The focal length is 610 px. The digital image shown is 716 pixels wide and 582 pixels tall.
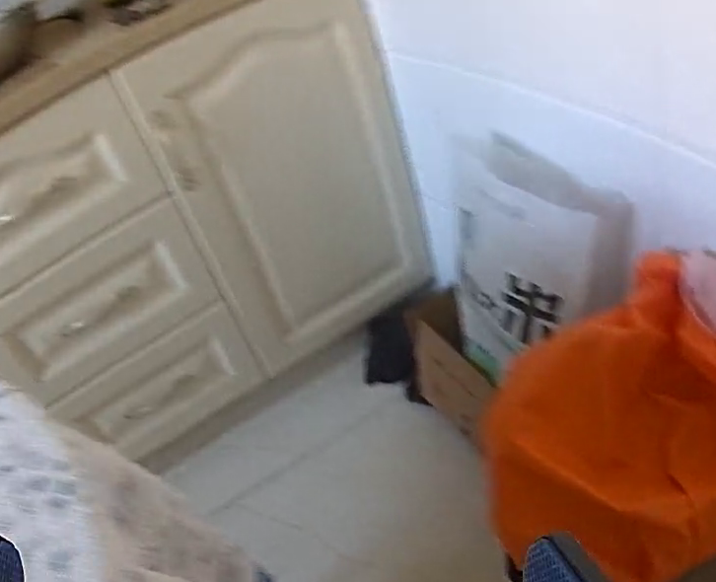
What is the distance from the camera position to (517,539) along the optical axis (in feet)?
1.992

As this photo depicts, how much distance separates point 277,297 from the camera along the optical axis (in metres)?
1.094

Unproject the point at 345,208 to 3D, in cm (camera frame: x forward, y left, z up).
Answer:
(108.6, 2.0, 14.7)

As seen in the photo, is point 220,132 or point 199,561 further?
point 220,132

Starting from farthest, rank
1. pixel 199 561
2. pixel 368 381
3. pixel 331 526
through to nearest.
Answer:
pixel 368 381 → pixel 331 526 → pixel 199 561

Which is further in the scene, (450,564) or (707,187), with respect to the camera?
(450,564)

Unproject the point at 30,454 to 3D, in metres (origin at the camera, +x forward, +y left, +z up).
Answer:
(0.297, 0.182, -0.089)

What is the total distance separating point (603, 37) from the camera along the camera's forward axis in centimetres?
57.6

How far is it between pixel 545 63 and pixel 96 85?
58.3 cm

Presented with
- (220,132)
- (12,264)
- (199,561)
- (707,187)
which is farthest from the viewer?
(220,132)

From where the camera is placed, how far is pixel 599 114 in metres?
0.648

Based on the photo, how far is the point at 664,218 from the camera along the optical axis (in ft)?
2.100

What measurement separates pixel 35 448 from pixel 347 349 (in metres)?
0.997

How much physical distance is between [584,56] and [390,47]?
1.327 feet

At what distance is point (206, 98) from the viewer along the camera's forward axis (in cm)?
85.1

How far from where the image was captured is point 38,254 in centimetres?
81.1

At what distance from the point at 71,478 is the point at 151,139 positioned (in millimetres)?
659

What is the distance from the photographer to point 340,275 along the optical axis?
45.37 inches

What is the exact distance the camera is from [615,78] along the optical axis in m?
0.595

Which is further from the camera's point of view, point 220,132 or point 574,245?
point 220,132

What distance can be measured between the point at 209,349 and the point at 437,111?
22.34 inches

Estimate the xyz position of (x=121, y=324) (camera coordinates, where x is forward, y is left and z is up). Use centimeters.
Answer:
(94.1, 38.3, -5.0)

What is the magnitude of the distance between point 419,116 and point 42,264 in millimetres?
645
